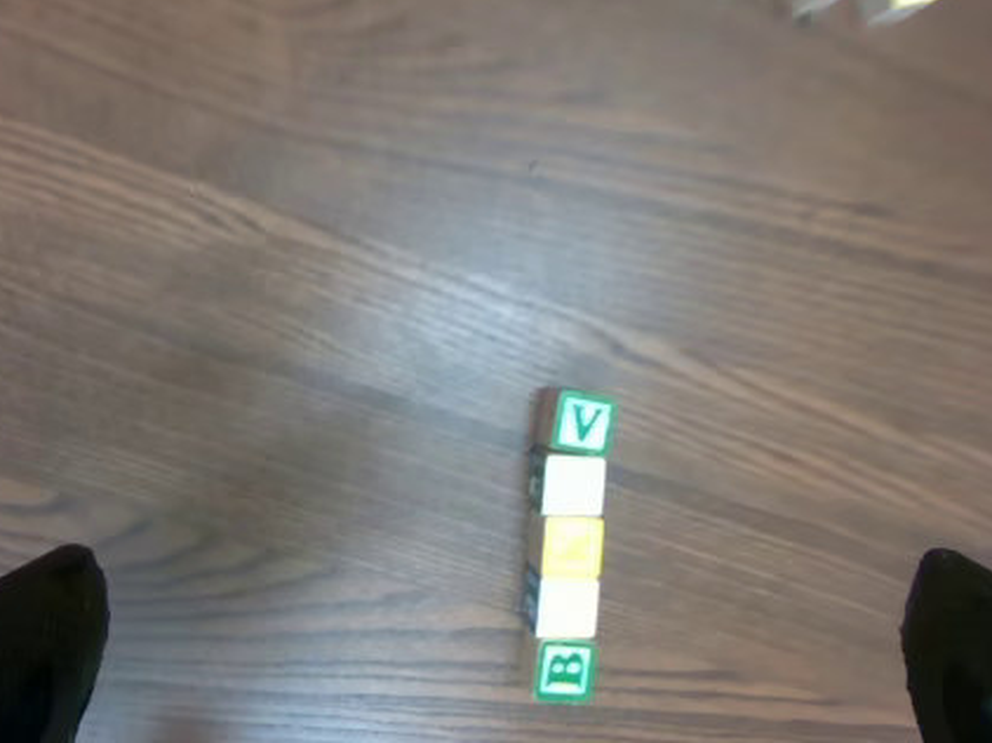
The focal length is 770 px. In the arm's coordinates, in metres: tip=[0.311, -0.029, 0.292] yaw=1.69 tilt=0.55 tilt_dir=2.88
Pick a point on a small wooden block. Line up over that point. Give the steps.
Small wooden block: at (567, 657)
Going straight down, the gripper lands at: (358, 417)
Error right in the image ≈ 0.103 m
Error up in the image ≈ -0.117 m
Image right, in the arm's axes = (cos(yaw), sin(yaw)) = (cos(1.69), sin(1.69)) = (-0.119, 0.993)
Image up, in the arm's axes = (-sin(yaw), cos(yaw)) = (-0.993, -0.119)
Move = error right × image right + error up × image up = 0.103 × (-0.119, 0.993) + (-0.117) × (-0.993, -0.119) = (0.104, 0.116) m
Target = tip + move = (0.311, -0.029) + (0.104, 0.116) = (0.415, 0.087) m
Length of the move = √(0.104² + 0.116²) = 0.156 m
Already lined up (within 0.02 m)? 0.156 ≥ 0.02, so no
